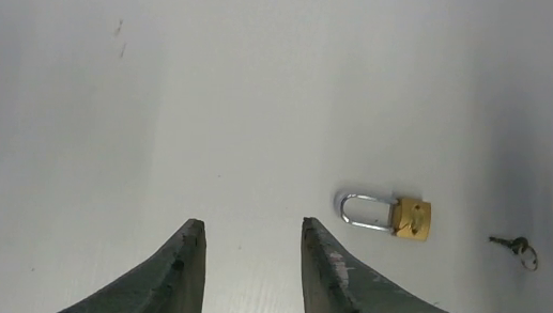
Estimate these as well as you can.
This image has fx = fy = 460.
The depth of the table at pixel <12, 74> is 29.1 centimeters.
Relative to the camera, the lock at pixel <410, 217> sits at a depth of 34.8 centimeters.
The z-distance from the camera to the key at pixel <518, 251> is 38.3 centimeters.
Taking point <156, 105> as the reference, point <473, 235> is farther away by 5.9 centimeters.
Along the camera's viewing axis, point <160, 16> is 32.3 centimeters out.
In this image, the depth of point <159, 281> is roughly 9.3 centimeters.
